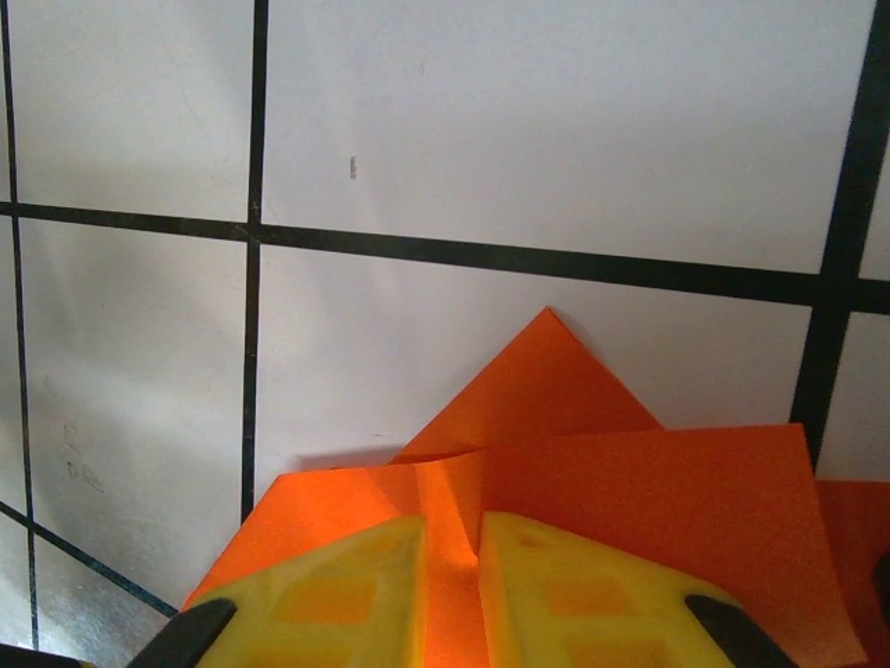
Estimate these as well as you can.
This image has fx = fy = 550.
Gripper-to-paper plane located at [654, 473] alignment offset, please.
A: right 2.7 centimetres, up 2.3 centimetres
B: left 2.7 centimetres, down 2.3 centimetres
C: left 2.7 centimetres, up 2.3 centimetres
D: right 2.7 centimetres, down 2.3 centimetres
A
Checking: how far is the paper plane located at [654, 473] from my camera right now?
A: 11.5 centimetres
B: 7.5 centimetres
B
